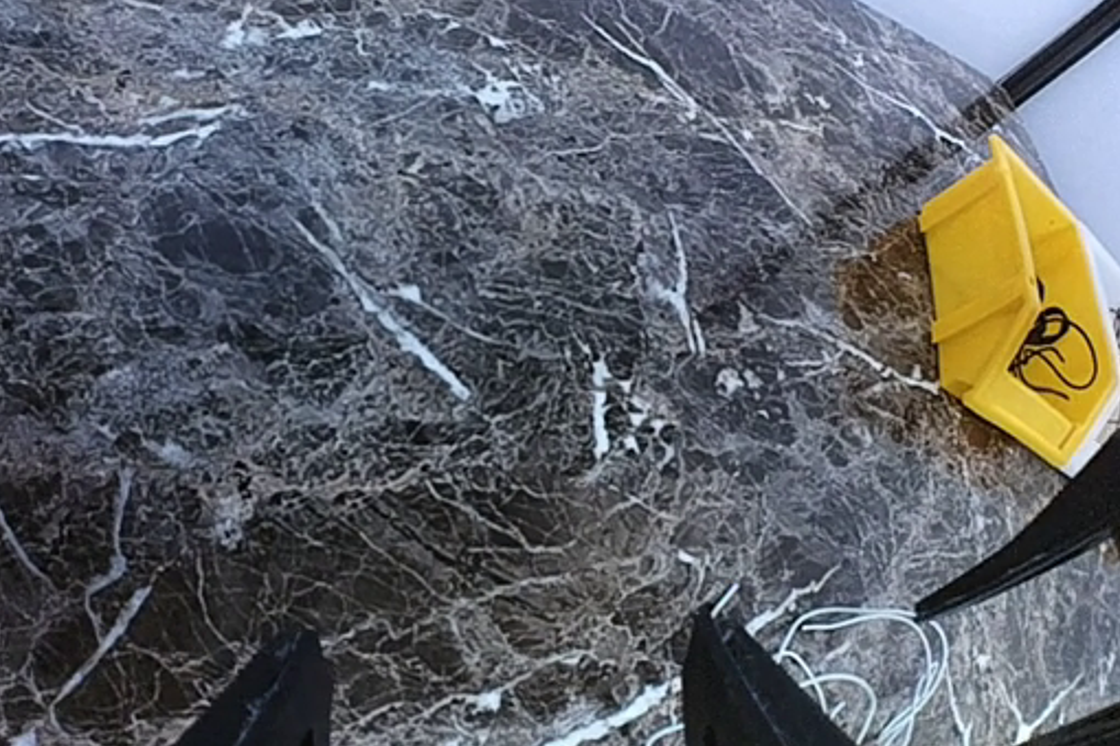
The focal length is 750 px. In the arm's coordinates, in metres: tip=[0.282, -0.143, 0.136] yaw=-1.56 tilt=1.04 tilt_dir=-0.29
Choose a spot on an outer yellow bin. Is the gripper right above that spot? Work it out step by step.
Outer yellow bin: at (1004, 341)
Spot straight below the gripper: (307, 667)
Offset right in the picture: about 0.335 m
Offset up in the picture: about 0.137 m
Picture right, in the arm's axes = (cos(yaw), sin(yaw)) = (cos(-1.56), sin(-1.56)) = (0.011, -1.000)
Picture up, in the arm's axes = (-sin(yaw), cos(yaw)) = (1.000, 0.011)
Move = offset right * picture right + offset up * picture up = 0.335 * (0.011, -1.000) + 0.137 * (1.000, 0.011) = (0.141, -0.333) m
Target = tip + move = (0.282, -0.143) + (0.141, -0.333) = (0.423, -0.476) m
Length of the move = sqrt(0.141^2 + (-0.333)^2) = 0.362 m
Lined up (within 0.02 m)? 0.362 >= 0.02, so no
